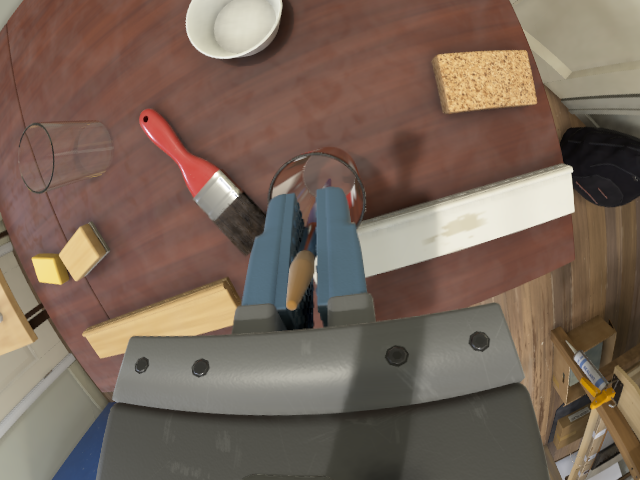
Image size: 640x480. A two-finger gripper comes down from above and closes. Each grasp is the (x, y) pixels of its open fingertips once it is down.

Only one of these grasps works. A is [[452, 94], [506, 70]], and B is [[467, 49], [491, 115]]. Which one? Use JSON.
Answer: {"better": "B", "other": "too_narrow"}

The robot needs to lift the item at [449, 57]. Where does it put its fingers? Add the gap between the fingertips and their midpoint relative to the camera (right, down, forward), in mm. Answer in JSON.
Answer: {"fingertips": [[474, 46], [489, 118]], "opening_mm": 83, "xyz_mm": [178, -173, 285]}

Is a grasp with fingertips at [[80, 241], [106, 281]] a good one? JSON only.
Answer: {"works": false, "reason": "finger_hits_object"}

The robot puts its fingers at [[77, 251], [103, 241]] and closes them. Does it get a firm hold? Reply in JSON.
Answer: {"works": false, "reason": "finger_hits_object"}

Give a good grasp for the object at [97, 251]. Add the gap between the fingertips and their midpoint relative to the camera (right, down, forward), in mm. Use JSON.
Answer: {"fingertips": [[74, 230], [100, 270]], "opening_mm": 77, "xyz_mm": [-363, 17, 401]}

